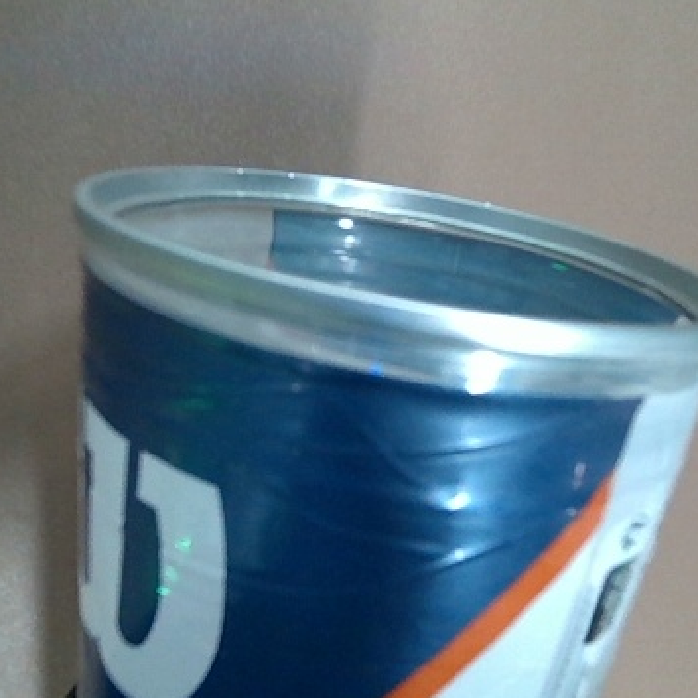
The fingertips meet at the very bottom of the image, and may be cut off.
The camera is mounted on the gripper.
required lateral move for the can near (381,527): right
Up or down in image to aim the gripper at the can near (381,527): up
